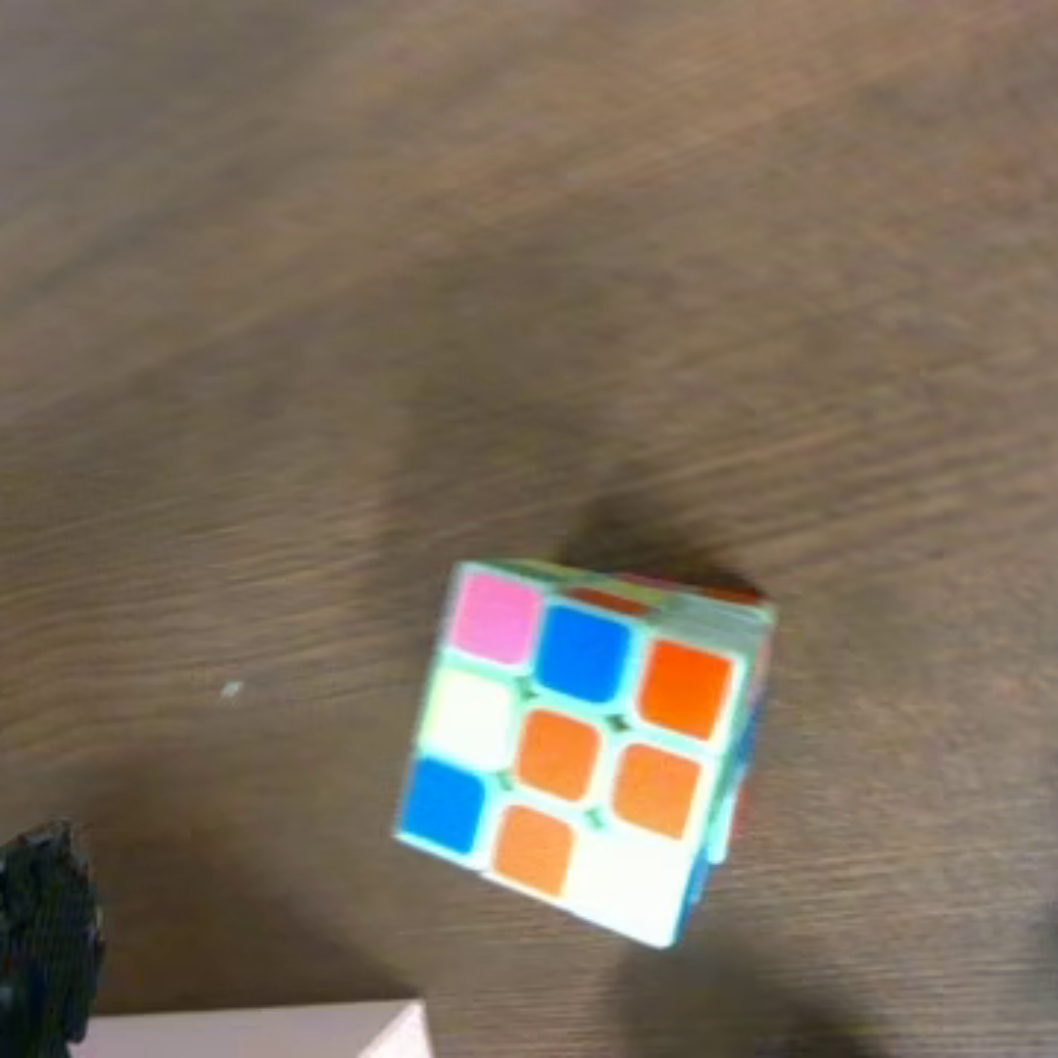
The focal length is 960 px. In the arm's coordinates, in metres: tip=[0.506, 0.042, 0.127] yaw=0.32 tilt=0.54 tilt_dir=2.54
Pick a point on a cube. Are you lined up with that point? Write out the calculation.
Cube: at (583, 747)
Where the gripper would land: (707, 728)
Gap right in the picture ≈ -0.022 m
Gap up in the picture ≈ -0.004 m
Picture right, in the arm's axes = (cos(yaw), sin(yaw)) = (cos(0.32), sin(0.32)) = (0.949, 0.315)
Picture up, in the arm's axes = (-sin(yaw), cos(yaw)) = (-0.315, 0.949)
Move = gap right × picture right + gap up × picture up = -0.022 × (0.949, 0.315) + (-0.004) × (-0.315, 0.949) = (-0.020, -0.011) m
Goal = tip + move = (0.506, 0.042) + (-0.020, -0.011) = (0.486, 0.031) m
Length of the move = √((-0.020)² + (-0.011)²) = 0.023 m
Lined up (within 0.02 m)? 0.023 ≥ 0.02, so no
